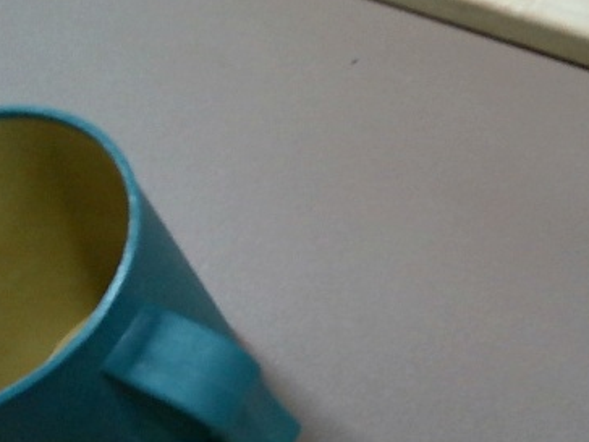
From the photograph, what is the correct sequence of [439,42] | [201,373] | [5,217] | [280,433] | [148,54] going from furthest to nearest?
[148,54] → [439,42] → [5,217] → [280,433] → [201,373]

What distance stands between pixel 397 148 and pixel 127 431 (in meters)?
0.160

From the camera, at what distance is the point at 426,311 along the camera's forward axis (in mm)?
220

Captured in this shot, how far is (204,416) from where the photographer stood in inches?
5.15

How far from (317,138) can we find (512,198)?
8.7 cm

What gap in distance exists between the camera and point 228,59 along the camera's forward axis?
31.5cm

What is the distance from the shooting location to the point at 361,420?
0.666ft

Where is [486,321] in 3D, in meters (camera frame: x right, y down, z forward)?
(0.068, 0.035, 0.213)

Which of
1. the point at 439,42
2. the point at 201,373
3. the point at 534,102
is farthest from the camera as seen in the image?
the point at 439,42

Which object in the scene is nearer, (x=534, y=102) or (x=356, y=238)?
(x=356, y=238)

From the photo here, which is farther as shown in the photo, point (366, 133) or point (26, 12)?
point (26, 12)

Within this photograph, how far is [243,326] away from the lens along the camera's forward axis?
233 mm

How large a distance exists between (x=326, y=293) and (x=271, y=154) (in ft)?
0.240

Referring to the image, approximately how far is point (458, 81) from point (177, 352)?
19.6 cm

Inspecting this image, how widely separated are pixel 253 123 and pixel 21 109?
0.426 feet

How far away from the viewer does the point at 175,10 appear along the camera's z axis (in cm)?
34.3

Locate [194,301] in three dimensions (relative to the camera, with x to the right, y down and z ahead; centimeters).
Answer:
(-2.6, 2.2, 17.4)

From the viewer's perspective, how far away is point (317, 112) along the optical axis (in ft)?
0.935

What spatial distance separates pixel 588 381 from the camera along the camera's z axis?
0.635 feet

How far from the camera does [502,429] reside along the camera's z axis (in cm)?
19.1

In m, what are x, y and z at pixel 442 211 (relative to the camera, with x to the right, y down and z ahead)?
(0.058, -0.004, 0.243)

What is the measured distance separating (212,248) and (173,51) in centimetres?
12.0
